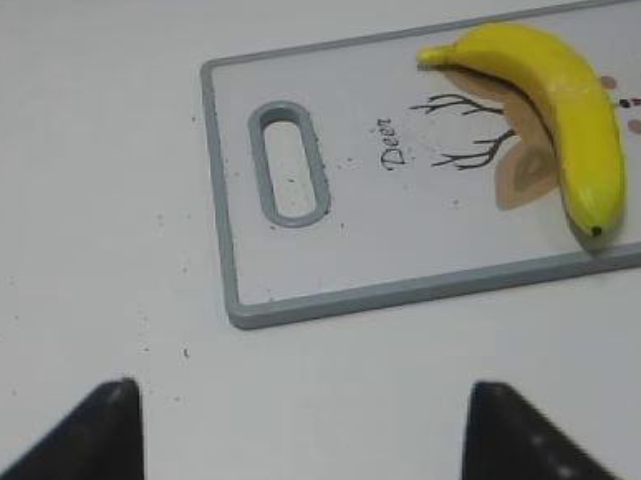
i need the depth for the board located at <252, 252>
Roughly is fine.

Around 44 cm.

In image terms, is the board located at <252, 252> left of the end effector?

Yes.

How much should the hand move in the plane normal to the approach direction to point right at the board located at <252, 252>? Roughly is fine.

Left 2 cm / down 10 cm.

